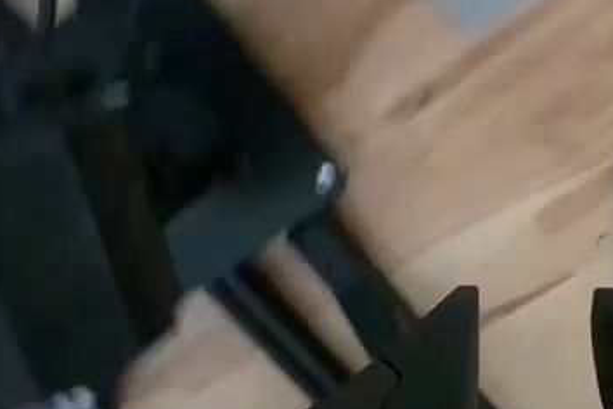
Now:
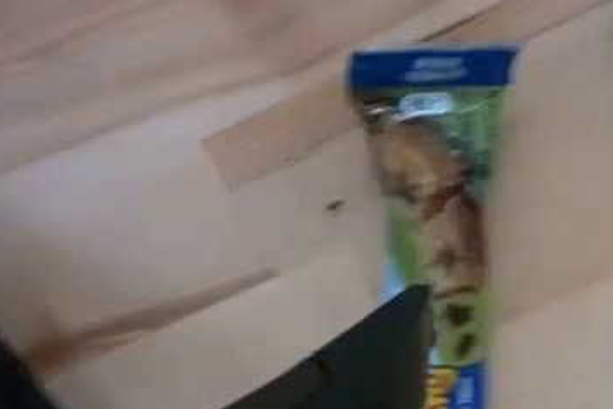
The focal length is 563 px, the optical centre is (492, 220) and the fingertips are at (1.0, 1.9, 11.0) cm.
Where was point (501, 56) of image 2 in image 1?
out of view
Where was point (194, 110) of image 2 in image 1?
[530, 199]
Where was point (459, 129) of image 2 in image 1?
out of view
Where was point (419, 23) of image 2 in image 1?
out of view
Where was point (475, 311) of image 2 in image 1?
out of view
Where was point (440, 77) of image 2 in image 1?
out of view
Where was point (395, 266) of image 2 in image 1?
out of view
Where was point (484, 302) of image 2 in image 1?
out of view
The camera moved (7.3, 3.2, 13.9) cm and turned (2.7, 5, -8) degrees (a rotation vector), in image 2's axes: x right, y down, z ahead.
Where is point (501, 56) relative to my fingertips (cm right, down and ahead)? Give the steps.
Match in image 1: out of view, so can't triangulate
Depth by eye ≈ 14.1 cm
Right of the camera = (x - centre x) · depth / focal length = (501 - 492) · 14.1 / 563 = 0.2 cm
Down from the camera = (y - centre y) · depth / focal length = (56 - 220) · 14.1 / 563 = -4.1 cm
Offset = (right, down, depth) - fingertips = (0.2, -4.1, 14.1) - (1.0, 1.9, 11.0) = (-0.8, -6.0, 3.1) cm
Between the fingers? no
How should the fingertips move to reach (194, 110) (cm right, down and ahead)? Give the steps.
Match in image 1: (530, 199)
Lens distortion: small
Without the rotation = (530, 199) rotated by (-2.7, -5, 8) degrees = (482, 228)
Disparity in x = 482 - 194 = 288 px
Pixels from centre = 482 - 492 = -10 px
Depth = (focal length · move right - pixels from centre · move ahead) / disparity = (563 · 7.3 - (-10) · 13.9) / 288 = (4109.9 - (-139)) / 288 = 4248.9 / 288 = 14.8 cm
Right of the camera = (x - centre x) · depth / focal length = (194 - 492) · 14.8 / 563 = -7.8 cm
Down from the camera = (y - centre y) · depth / focal length = (110 - 220) · 14.8 / 563 = -2.9 cm
Offset = (right, down, depth) - fingertips = (-7.8, -2.9, 14.8) - (1.0, 1.9, 11.0) = (-8.8, -4.8, 3.8) cm
Between the fingers? no
